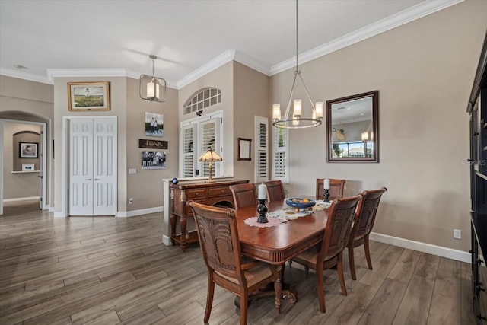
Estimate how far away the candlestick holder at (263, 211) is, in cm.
200.8
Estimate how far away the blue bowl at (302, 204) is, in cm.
245.3
